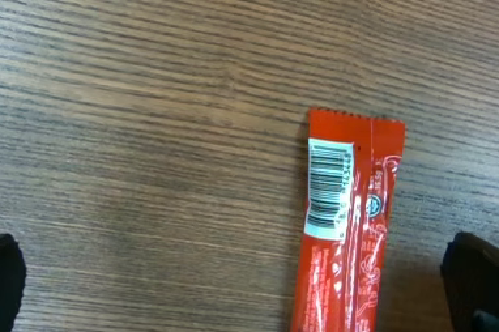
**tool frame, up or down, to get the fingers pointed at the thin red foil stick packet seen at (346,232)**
Down.

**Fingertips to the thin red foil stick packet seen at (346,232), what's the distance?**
6.1 cm.

